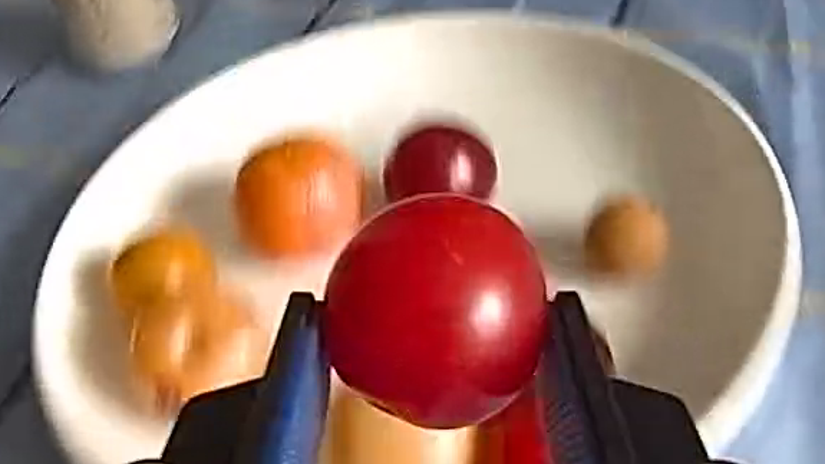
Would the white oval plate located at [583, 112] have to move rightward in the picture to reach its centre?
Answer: no
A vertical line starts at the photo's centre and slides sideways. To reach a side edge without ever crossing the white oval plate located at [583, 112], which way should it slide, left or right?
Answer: left
